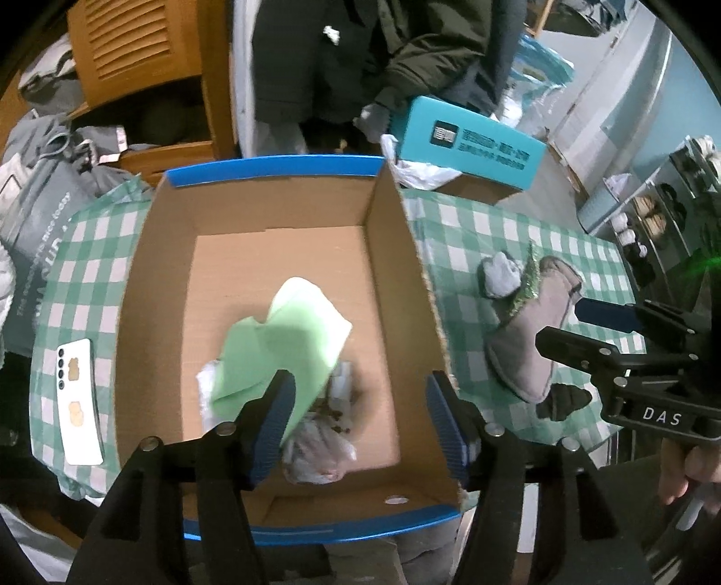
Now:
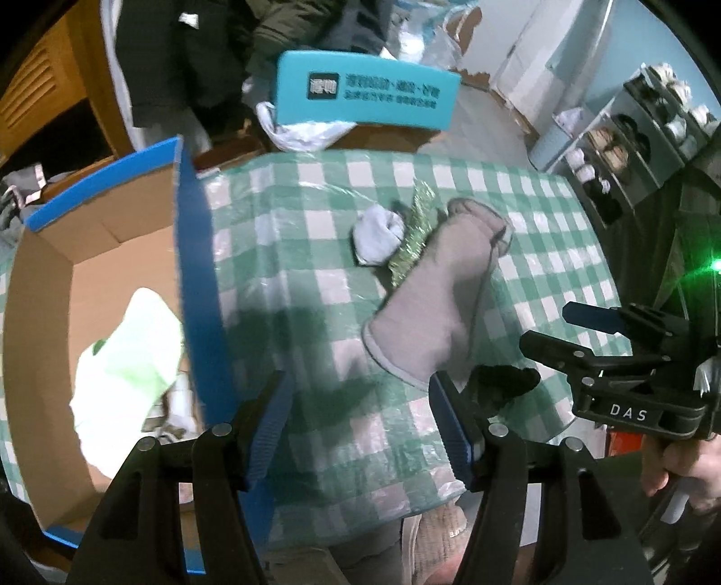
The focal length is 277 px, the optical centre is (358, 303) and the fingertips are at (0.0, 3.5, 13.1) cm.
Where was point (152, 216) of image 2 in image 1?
[315, 214]
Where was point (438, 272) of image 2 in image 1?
[540, 310]
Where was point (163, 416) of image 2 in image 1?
[325, 397]
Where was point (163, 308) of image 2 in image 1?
[324, 299]
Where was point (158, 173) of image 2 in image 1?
[356, 180]
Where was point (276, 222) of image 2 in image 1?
[429, 249]
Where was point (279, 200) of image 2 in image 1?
[429, 232]
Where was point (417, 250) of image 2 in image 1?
[536, 292]
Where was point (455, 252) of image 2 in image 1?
[549, 297]
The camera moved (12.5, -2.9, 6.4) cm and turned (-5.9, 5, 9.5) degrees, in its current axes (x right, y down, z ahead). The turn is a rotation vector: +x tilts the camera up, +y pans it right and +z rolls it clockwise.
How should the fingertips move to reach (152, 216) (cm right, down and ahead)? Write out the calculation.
Same point in image 1: (315, 214)
Lens distortion: too large to triangulate
Depth by eye: about 22.1 cm
Right of the camera: about -21.9 cm
Down from the camera: about -9.2 cm
From the fingertips = (right, down, depth) - fingertips = (-21.9, -9.2, 22.1) - (0.0, 3.5, 13.1) = (-21.9, -12.7, 9.0) cm
Between the fingers? no
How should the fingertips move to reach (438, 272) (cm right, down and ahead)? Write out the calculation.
Same point in image 1: (540, 310)
Lens distortion: too large to triangulate
Depth by eye: about 24.8 cm
Right of the camera: about 7.3 cm
Down from the camera: about -2.9 cm
From the fingertips = (right, down, depth) - fingertips = (7.3, -2.9, 24.8) - (0.0, 3.5, 13.1) = (7.3, -6.4, 11.7) cm
Between the fingers? no
